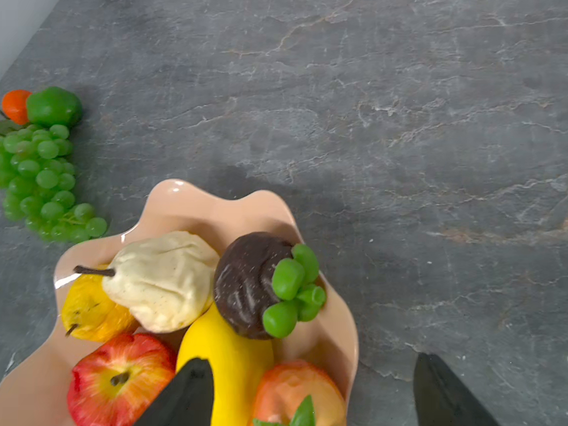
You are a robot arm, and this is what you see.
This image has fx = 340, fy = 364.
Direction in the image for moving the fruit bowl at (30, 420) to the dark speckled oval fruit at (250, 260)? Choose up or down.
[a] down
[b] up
b
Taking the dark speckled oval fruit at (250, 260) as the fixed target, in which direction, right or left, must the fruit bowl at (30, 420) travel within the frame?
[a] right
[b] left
a
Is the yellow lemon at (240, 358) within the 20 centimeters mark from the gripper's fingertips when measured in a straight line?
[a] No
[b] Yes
b
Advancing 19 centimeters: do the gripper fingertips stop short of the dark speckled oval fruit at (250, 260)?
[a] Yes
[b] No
b
